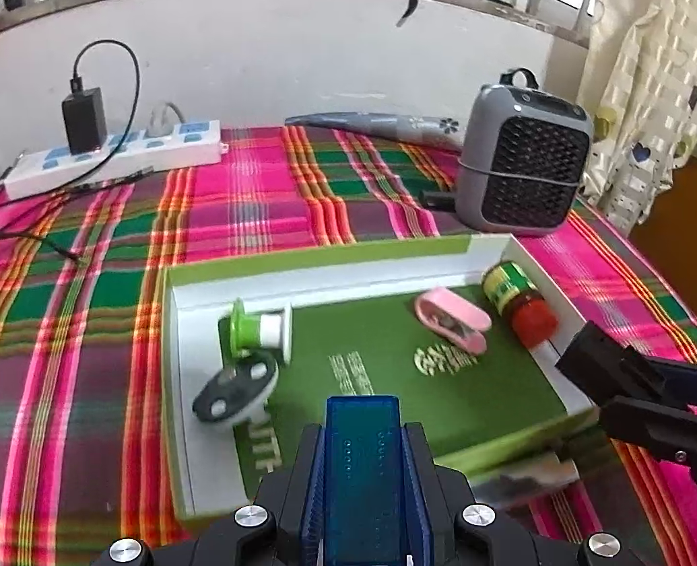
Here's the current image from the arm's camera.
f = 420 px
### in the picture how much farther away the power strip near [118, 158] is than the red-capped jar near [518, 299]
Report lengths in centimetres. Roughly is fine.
roughly 12 cm

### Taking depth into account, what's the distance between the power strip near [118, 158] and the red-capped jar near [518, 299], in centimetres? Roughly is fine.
roughly 39 cm

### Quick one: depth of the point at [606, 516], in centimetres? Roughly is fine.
roughly 16 cm

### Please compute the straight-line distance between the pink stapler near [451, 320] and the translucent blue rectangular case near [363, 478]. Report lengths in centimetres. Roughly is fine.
roughly 16 cm

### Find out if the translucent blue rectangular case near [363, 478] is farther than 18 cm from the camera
no

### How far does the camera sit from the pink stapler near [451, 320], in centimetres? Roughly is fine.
roughly 25 cm

